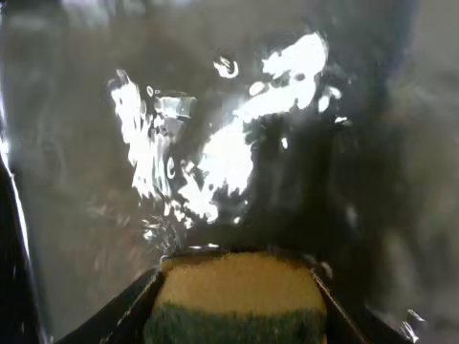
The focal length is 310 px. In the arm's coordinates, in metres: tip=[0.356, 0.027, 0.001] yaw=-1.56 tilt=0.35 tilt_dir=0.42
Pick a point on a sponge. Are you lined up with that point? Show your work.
Sponge: at (237, 311)
Spot straight below the gripper: (233, 284)
Offset right in the picture ≈ 0.004 m
Offset up in the picture ≈ 0.003 m
Picture right, in the arm's axes = (cos(yaw), sin(yaw)) = (cos(-1.56), sin(-1.56)) = (0.011, -1.000)
Picture up, in the arm's axes = (-sin(yaw), cos(yaw)) = (1.000, 0.011)
Move = offset right · picture right + offset up · picture up = 0.004 · (0.011, -1.000) + 0.003 · (1.000, 0.011) = (0.003, -0.004) m
Target = tip + move = (0.356, 0.027) + (0.003, -0.004) = (0.359, 0.023) m
Length of the move = √(0.003² + (-0.004)²) = 0.005 m
Lined up (within 0.02 m)? 0.005 < 0.02, so yes
